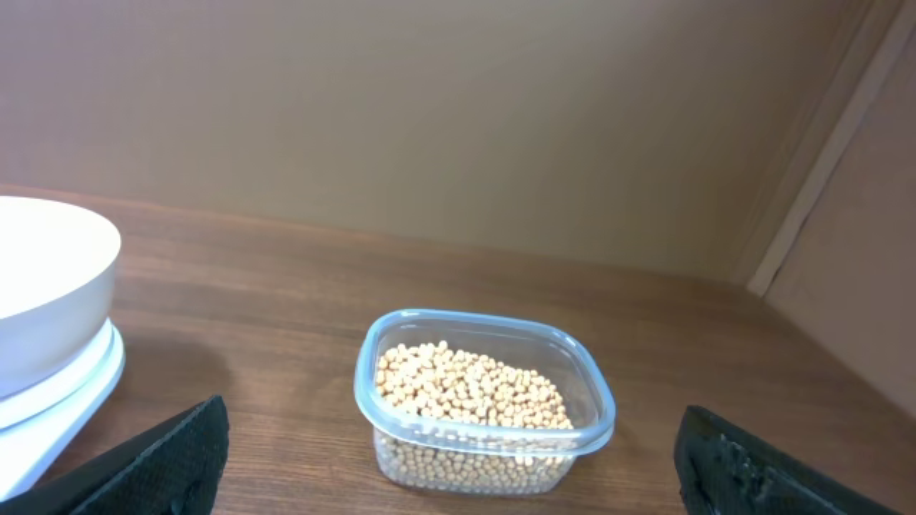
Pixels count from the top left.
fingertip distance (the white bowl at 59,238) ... 14.2in
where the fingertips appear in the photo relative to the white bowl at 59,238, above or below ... below
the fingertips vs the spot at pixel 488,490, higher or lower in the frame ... higher
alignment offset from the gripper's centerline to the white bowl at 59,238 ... 11.0in left / 2.0in down
